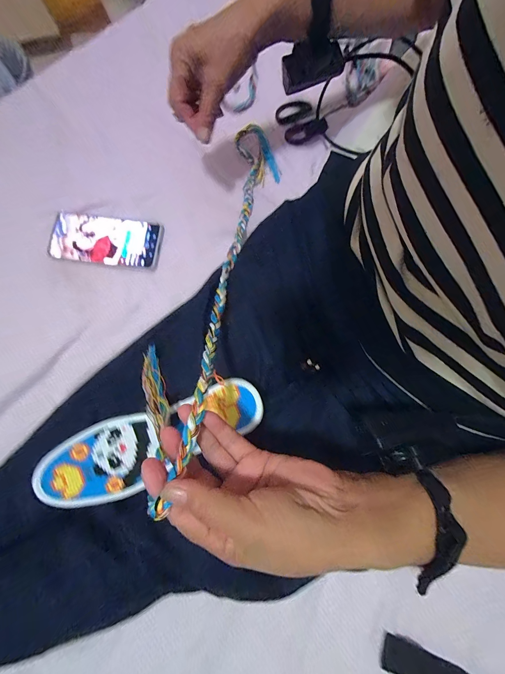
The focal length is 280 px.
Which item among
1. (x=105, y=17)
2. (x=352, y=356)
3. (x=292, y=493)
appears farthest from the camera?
(x=105, y=17)

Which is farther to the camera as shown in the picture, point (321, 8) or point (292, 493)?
point (321, 8)

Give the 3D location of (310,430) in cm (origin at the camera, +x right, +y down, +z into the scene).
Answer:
(6.2, 10.0, 30.0)

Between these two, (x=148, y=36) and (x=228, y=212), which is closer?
(x=228, y=212)

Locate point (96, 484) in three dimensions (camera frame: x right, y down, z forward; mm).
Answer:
(-156, 148, 281)

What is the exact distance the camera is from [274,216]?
384mm

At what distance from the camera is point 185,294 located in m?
0.41

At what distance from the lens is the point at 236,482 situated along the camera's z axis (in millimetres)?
208

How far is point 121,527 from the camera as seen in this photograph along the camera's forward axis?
10.72 inches

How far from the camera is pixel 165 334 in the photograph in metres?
0.38

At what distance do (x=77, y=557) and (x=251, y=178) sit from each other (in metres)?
0.52

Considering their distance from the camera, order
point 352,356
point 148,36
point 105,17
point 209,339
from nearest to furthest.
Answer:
1. point 209,339
2. point 352,356
3. point 148,36
4. point 105,17

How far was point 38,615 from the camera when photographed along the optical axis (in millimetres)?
270

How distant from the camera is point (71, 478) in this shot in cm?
27.5

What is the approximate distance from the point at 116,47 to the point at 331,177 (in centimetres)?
56.7

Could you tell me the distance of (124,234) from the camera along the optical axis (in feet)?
1.40

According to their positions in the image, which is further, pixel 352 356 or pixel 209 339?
pixel 352 356

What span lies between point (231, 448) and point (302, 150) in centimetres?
46.3

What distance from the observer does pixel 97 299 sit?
41.5cm

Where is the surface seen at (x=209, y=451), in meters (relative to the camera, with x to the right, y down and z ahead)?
(-0.033, 0.088, 0.216)

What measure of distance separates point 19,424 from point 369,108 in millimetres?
656

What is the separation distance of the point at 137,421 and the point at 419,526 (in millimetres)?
257

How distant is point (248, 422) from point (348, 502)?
0.14 metres
